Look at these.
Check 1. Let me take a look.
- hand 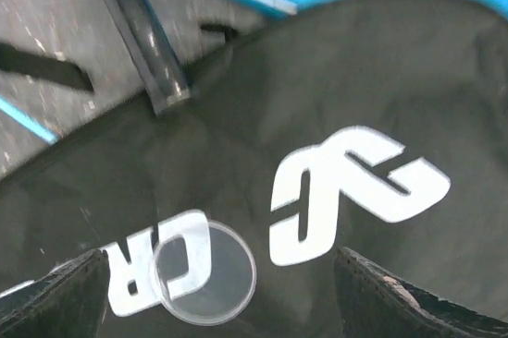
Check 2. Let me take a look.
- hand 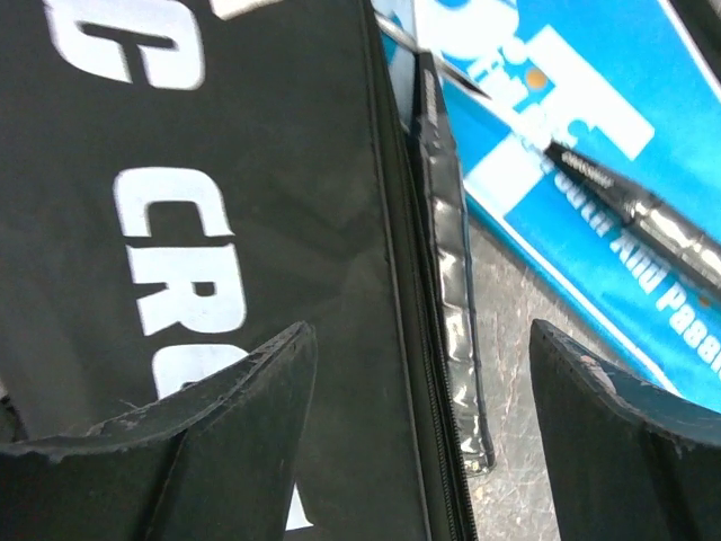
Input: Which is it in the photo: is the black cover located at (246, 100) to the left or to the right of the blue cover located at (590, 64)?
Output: left
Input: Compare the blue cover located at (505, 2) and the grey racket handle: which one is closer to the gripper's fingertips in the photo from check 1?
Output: the grey racket handle
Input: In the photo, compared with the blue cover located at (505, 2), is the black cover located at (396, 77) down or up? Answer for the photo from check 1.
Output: down
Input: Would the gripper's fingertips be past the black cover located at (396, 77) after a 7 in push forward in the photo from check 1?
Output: yep
